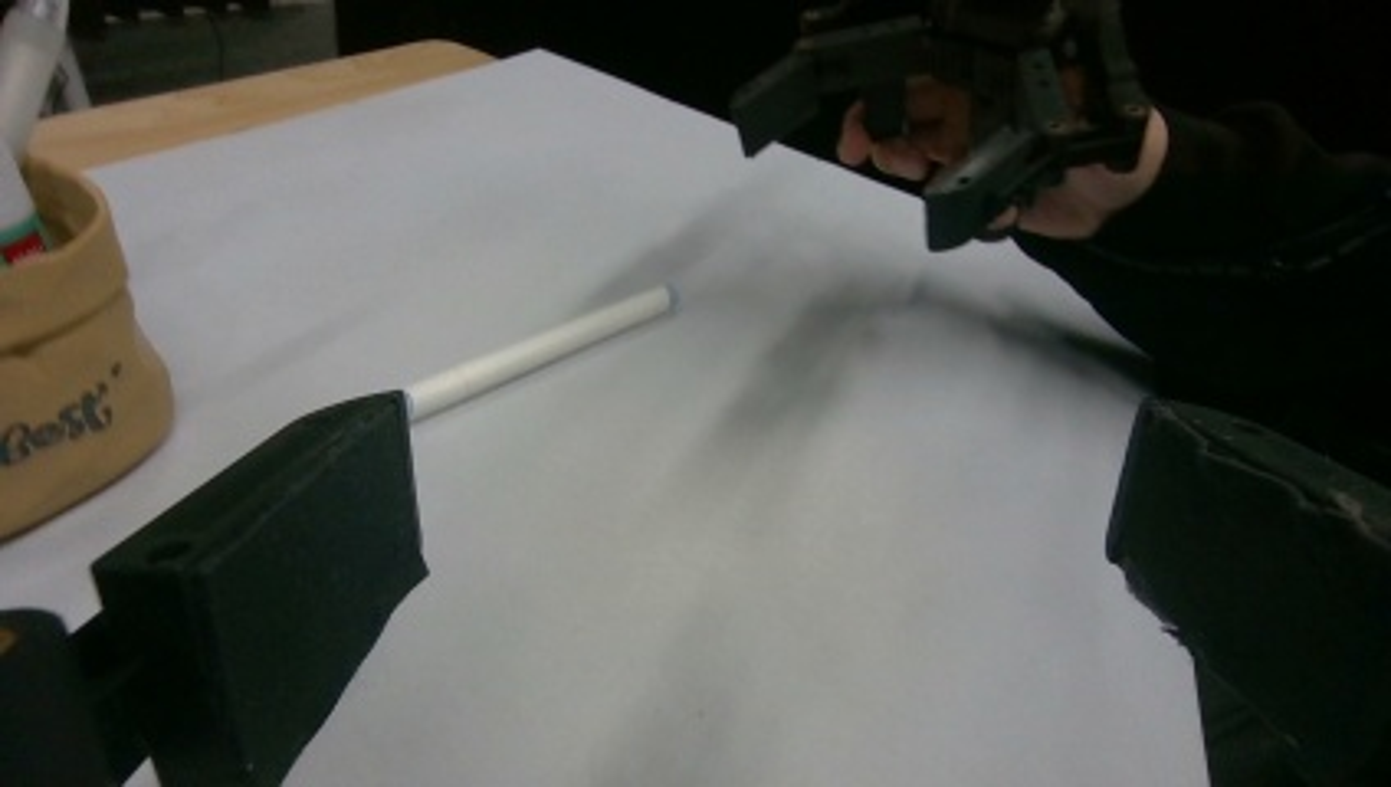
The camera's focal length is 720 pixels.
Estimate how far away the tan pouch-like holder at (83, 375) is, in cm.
19.7
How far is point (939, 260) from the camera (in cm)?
45.3
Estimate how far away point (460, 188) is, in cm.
38.7
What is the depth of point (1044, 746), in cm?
21.6
